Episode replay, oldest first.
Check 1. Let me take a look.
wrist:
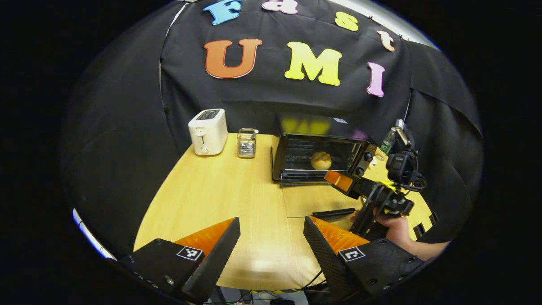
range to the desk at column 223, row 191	0.43 m.
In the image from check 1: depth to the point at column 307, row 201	0.42 m.
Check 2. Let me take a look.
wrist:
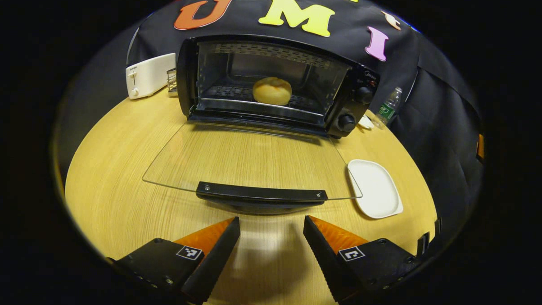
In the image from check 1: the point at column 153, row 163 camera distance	0.66 m.
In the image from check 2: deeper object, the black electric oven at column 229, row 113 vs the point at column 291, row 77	The point at column 291, row 77.
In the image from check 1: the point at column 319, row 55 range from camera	0.65 m.
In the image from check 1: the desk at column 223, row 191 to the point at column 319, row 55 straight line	0.96 m.
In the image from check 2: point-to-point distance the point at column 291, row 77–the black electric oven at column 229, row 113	0.24 m.
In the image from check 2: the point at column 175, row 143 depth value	0.22 m.
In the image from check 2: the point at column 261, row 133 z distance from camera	0.28 m.
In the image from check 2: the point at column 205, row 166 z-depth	0.20 m.
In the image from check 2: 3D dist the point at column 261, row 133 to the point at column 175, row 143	0.17 m.
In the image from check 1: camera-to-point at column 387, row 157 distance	0.69 m.
